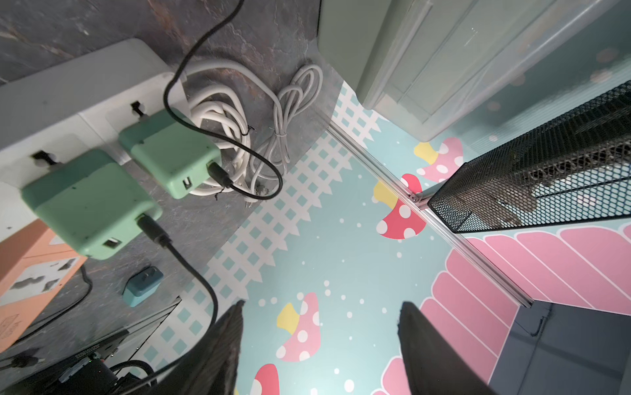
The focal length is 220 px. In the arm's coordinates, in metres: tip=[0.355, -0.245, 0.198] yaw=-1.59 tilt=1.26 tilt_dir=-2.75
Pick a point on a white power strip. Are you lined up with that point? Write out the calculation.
White power strip: pixel (66, 111)
Where the gripper would land if lowered straight down: (10, 47)
Gap right in the picture ~ -0.010 m (measured parallel to the ground, though from here the point appears right of the landing spot)
Gap up in the picture ~ -0.012 m
Picture right, in the arm's axes = (cos(yaw), sin(yaw)) = (cos(-1.59), sin(-1.59)) = (-0.019, -1.000)
Picture up, in the arm's axes = (-sin(yaw), cos(yaw)) = (1.000, -0.019)
Move = gap right * picture right + gap up * picture up = -0.010 * (-0.019, -1.000) + (-0.012) * (1.000, -0.019) = (-0.012, 0.010) m
New position = tip + move = (0.355, -0.245) + (-0.012, 0.010) = (0.343, -0.235) m
Distance to move = sqrt((-0.012)**2 + 0.010**2) = 0.016 m
Lined up (within 0.02 m)? 0.016 < 0.02, so yes
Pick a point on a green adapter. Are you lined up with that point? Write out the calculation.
Green adapter: pixel (176, 154)
Where the gripper would land if lowered straight down: (10, 47)
Gap right in the picture ~ 0.003 m
Gap up in the picture ~ -0.042 m
Picture right, in the arm's axes = (cos(yaw), sin(yaw)) = (cos(-1.59), sin(-1.59)) = (-0.019, -1.000)
Picture up, in the arm's axes = (-sin(yaw), cos(yaw)) = (1.000, -0.019)
Move = gap right * picture right + gap up * picture up = 0.003 * (-0.019, -1.000) + (-0.042) * (1.000, -0.019) = (-0.042, -0.002) m
New position = tip + move = (0.355, -0.245) + (-0.042, -0.002) = (0.313, -0.247) m
Distance to move = sqrt((-0.042)**2 + (-0.002)**2) = 0.042 m
Lined up (within 0.02 m)? 0.042 >= 0.02, so no
